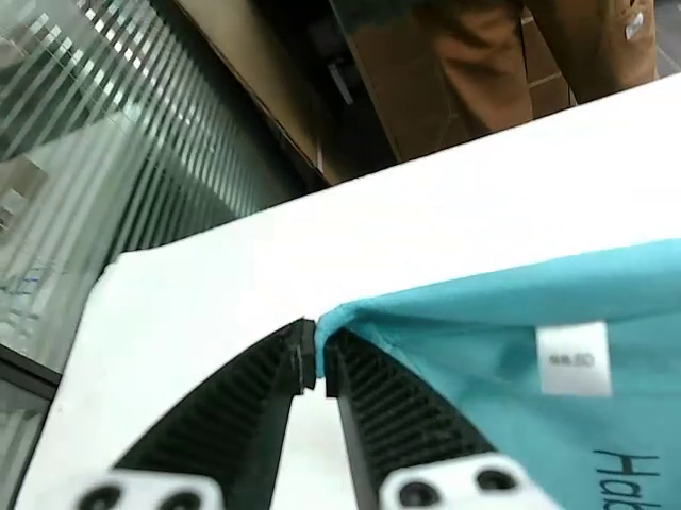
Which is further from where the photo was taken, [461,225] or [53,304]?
[53,304]

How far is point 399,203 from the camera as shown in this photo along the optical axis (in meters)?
0.527

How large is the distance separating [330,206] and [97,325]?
1.133 feet

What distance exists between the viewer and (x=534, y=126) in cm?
50.8

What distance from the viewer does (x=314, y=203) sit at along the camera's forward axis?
1.933 ft

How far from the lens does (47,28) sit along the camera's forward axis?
0.816m

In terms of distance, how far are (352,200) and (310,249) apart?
0.254 feet

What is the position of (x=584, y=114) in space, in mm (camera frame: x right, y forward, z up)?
(248, 490, 143)

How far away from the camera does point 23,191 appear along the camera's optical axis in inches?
28.30

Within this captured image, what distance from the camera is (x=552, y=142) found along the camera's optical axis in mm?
485

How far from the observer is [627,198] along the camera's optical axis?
417 mm

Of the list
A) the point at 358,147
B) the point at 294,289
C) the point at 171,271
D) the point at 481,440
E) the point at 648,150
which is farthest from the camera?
the point at 358,147

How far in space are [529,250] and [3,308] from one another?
0.667 m

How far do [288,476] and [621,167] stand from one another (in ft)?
1.300

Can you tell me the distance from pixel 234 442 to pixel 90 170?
87.8cm

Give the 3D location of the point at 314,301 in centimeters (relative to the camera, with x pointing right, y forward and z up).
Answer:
(-2.7, 50.1, -4.8)

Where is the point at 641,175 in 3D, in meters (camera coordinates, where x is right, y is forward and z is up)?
(0.264, 0.423, 0.070)

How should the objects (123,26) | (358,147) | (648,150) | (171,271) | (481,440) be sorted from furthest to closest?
(358,147), (123,26), (171,271), (648,150), (481,440)

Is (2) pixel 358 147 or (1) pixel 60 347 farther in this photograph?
(2) pixel 358 147

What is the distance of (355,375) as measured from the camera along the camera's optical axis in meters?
0.106

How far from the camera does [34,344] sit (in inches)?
26.54

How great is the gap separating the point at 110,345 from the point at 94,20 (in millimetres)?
673

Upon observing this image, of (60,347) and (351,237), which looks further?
(60,347)
